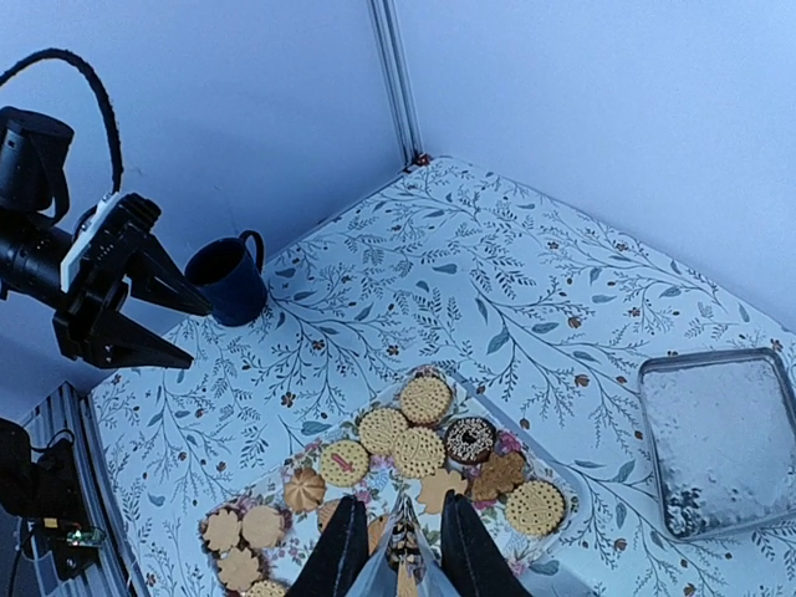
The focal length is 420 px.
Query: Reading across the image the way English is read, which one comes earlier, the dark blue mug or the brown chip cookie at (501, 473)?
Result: The dark blue mug.
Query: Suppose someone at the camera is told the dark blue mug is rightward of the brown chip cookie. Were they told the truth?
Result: No.
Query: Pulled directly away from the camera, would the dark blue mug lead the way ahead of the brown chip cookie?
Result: Yes.
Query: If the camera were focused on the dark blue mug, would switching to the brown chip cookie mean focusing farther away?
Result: No.
